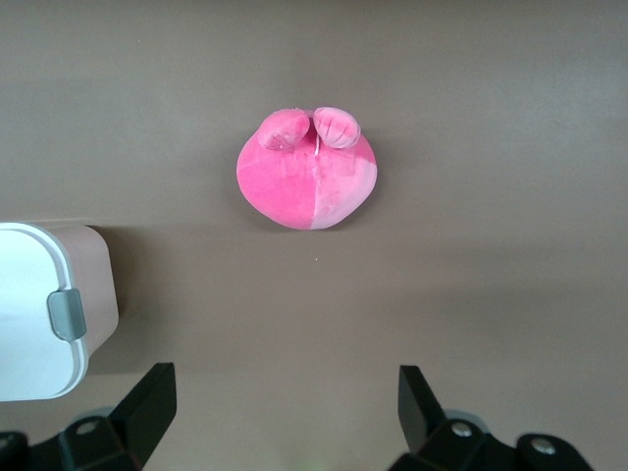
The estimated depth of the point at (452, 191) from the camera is 22.9 inches.
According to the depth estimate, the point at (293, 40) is 21.5 inches from the camera.
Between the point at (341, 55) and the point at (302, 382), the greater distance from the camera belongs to the point at (302, 382).
